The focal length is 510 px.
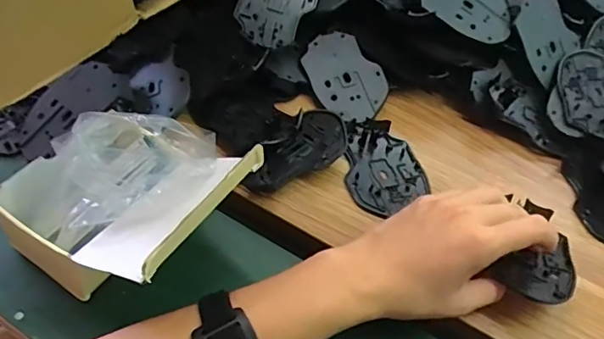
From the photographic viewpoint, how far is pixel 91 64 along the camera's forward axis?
488 millimetres

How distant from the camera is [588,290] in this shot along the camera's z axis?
0.404 metres

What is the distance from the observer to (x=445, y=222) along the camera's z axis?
0.350 m

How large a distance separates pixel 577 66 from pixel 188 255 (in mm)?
445

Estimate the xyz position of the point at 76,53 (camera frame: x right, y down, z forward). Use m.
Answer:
(-0.184, -0.095, 0.415)

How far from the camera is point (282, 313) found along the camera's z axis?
1.069ft

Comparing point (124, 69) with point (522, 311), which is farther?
point (124, 69)

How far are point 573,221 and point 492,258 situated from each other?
0.553ft

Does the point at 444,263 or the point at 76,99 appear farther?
the point at 76,99

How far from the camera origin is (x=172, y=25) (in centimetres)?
53.2

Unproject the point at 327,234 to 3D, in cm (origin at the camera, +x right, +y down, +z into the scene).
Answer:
(2.1, 5.3, 41.8)

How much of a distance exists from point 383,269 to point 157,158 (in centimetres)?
18.6

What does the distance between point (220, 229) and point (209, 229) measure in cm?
1.0

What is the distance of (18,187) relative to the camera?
37.3cm

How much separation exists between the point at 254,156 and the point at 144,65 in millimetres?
222

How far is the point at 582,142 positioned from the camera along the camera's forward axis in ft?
1.631

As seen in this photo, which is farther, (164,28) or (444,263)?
(164,28)

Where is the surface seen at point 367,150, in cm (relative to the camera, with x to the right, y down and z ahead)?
(6.4, -1.9, 49.4)

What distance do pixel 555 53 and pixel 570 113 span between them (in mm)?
78

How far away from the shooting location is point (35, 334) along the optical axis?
36.8 centimetres

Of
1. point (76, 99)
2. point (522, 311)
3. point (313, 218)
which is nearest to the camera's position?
point (522, 311)

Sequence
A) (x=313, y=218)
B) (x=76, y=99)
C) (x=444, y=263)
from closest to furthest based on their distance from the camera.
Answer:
(x=444, y=263), (x=313, y=218), (x=76, y=99)

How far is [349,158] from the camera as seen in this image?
0.471 m
